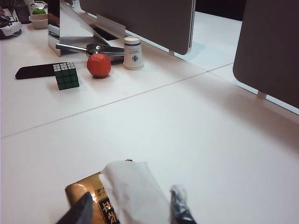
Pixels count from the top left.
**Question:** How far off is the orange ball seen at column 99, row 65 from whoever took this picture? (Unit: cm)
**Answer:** The depth is 65.2 cm.

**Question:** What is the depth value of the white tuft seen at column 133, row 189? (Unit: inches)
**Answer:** Around 10.3 in.

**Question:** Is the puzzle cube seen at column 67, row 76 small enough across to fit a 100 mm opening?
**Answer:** yes

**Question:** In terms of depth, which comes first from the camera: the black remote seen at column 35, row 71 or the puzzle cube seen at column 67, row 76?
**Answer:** Looks like the puzzle cube.

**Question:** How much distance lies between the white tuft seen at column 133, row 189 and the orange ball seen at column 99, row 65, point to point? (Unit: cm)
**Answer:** Estimated: 47.7 cm.

